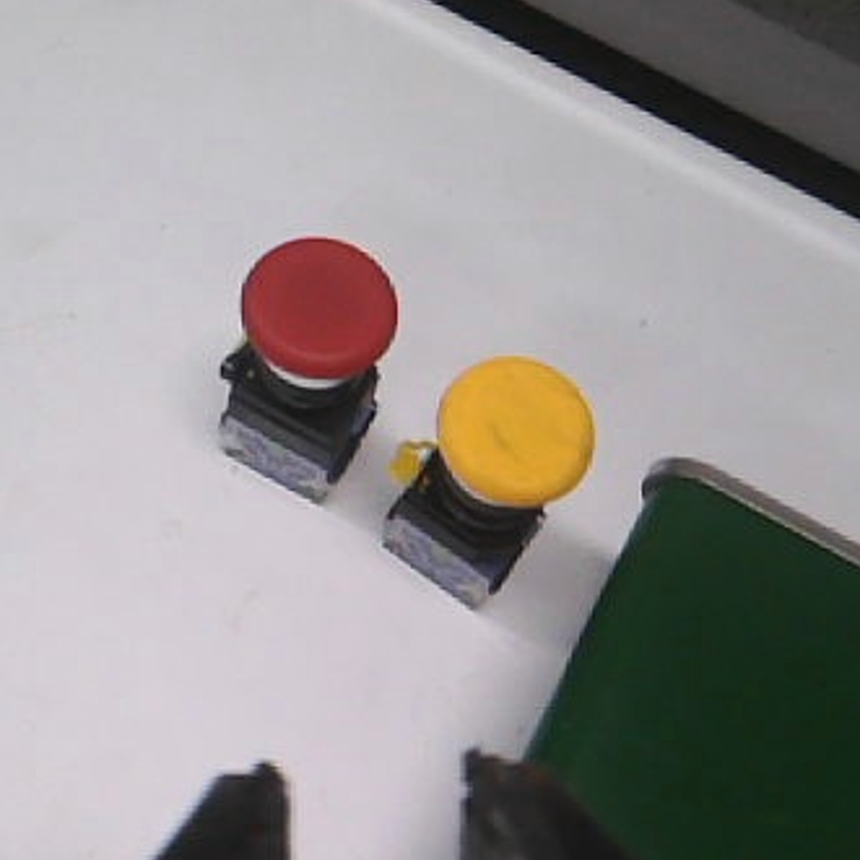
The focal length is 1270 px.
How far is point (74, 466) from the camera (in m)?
0.364
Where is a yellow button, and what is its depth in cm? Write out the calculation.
Pixel: (515, 422)
Edge pixels: (440, 431), (593, 431)
Apparent size = 593 - 440 = 153 px
Real size ~ 3.7 cm
Depth = focal length * real size / apparent size = 1270 * 3.7 / 153 = 30.7 cm
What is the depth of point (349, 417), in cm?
34.2
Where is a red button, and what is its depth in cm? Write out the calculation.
Pixel: (320, 305)
Edge pixels: (242, 307), (396, 307)
Apparent size = 396 - 242 = 154 px
Real size ~ 3.7 cm
Depth = focal length * real size / apparent size = 1270 * 3.7 / 154 = 30.5 cm
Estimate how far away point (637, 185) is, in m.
0.431
